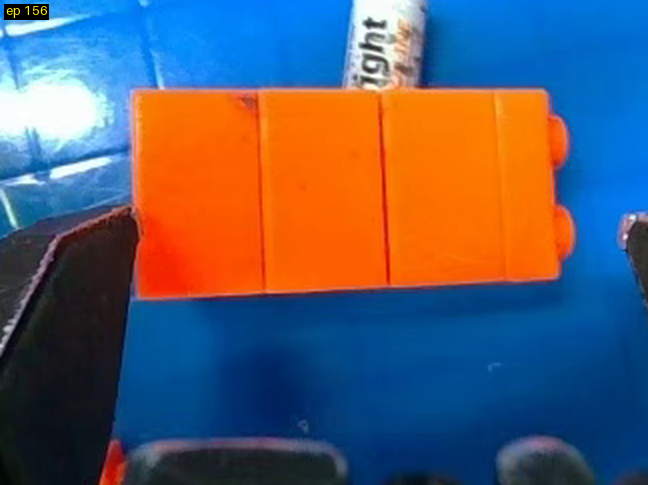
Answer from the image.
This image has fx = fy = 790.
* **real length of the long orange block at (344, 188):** 30 millimetres
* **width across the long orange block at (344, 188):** 17 millimetres
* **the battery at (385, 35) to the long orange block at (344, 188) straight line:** 32 millimetres
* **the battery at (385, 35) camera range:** 131 millimetres
